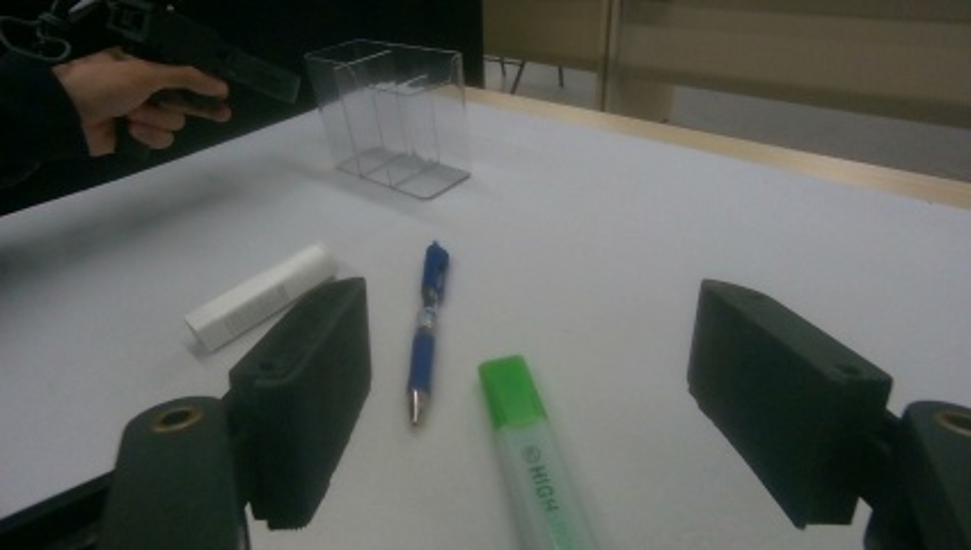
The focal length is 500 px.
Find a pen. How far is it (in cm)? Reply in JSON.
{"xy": [424, 328], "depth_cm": 26.9}
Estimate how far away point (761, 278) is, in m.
0.300
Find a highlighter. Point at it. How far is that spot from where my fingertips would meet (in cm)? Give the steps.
Where the fingertips would meet: pixel (524, 313), depth ≈ 11.2 cm
Highlighter: pixel (532, 452), depth ≈ 20.0 cm
Forward = object depth - fingertip depth = 20.0 - 11.2 = 8.8 cm
Right of the fingertips ≈ 1.1 cm
Down from the fingertips ≈ 6.3 cm
Straight-line distance = √(forward² + right² + down²) = √(8.8² + 1.1² + 6.3²) = 10.9 cm
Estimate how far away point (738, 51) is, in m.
1.471
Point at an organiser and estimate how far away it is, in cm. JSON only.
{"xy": [390, 113], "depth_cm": 38.6}
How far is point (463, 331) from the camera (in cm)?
28.0
